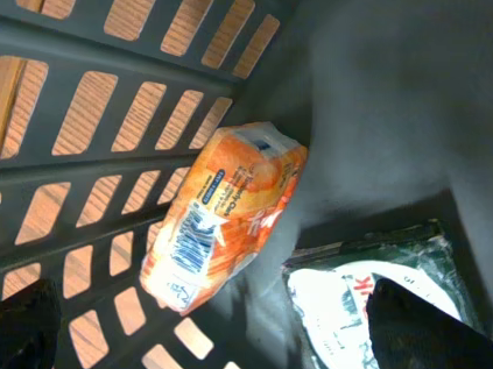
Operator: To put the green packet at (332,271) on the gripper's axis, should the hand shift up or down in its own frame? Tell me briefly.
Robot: It's down.
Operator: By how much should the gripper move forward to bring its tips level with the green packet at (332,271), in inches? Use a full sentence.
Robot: In the gripper's forward direction, the gap from the tips to the green packet at (332,271) measures 1.8 in.
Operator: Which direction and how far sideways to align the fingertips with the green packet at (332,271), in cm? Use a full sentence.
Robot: In the left-right direction, the green packet at (332,271) is displaced from the claw by 4.9 cm right.
